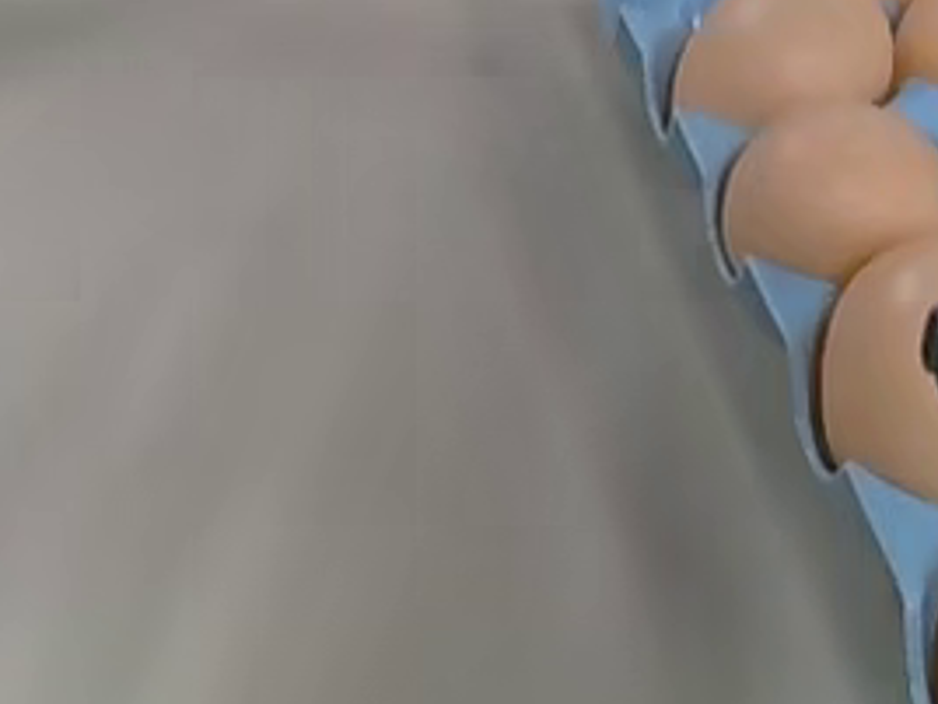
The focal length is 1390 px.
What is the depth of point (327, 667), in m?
0.206
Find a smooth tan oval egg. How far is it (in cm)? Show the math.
Pixel: (841, 183)
Edge pixels: (727, 236), (932, 146)
Size in pixels = √((932 - 727)² + (236 - 146)²) = 224 px
Physical size ≈ 3.8 cm
Depth = focal length · physical size / size in pixels = 1390 · 3.8 / 224 = 23.6 cm
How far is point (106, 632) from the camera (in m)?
0.211
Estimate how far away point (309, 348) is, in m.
0.261
